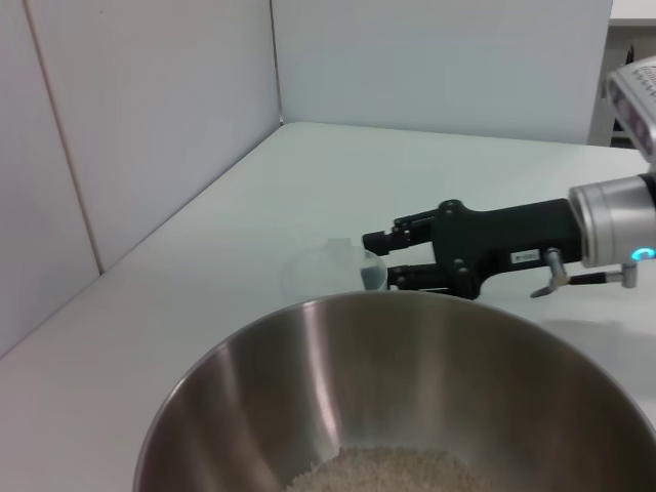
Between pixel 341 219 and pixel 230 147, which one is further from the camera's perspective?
pixel 230 147

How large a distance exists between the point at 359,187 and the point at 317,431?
14.22 inches

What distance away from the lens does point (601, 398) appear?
298 mm

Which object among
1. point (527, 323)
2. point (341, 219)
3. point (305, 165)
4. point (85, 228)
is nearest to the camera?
point (527, 323)

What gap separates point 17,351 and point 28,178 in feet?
0.429

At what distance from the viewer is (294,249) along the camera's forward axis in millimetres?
579

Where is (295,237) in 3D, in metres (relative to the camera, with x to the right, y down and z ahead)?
(-0.024, -0.011, 0.597)

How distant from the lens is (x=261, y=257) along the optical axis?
570mm

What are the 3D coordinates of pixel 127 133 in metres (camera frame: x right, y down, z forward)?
(-0.173, -0.103, 0.563)

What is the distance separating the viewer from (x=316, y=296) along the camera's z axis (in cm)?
51.4

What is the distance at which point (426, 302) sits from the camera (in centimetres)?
35.9

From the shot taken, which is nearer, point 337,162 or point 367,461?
point 367,461

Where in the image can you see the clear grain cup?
[337,271]

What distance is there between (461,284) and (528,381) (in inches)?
3.59

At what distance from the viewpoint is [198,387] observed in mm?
310

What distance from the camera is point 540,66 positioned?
72.2 cm

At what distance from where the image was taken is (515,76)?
2.419ft

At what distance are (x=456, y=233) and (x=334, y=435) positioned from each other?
0.162 meters
